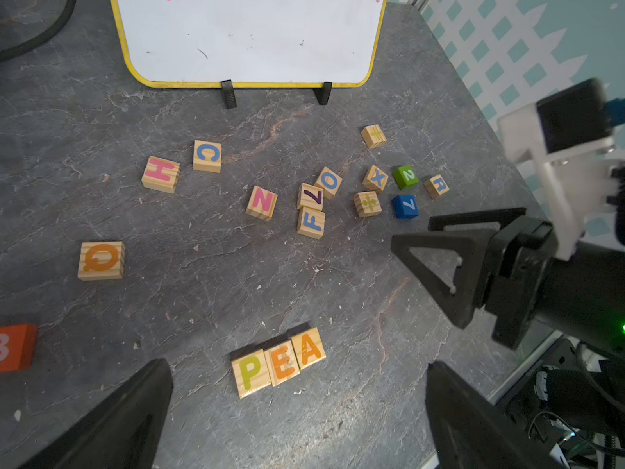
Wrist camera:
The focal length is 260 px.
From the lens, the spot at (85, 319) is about 21.2 centimeters away.
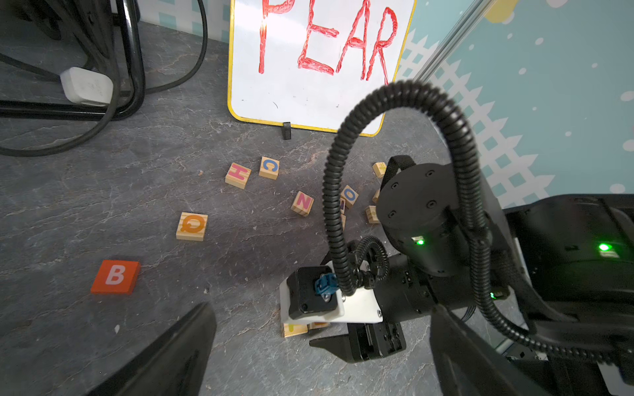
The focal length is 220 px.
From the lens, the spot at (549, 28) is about 54.3 centimeters away.
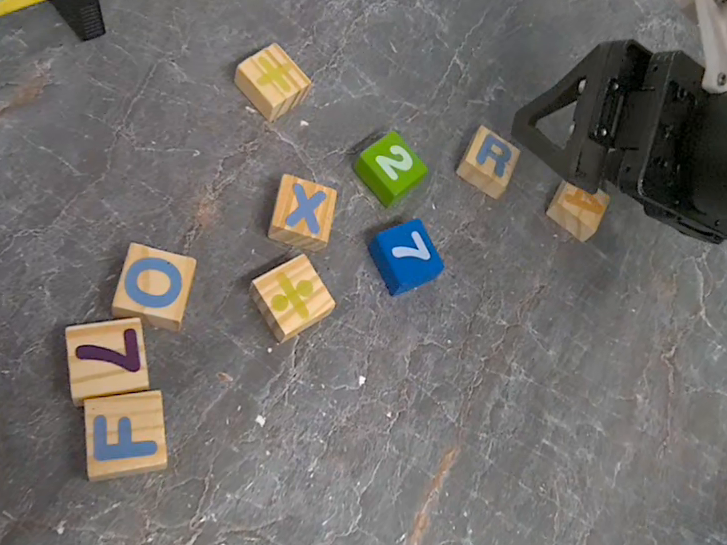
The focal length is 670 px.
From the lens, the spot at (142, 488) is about 28.6 centimeters away.
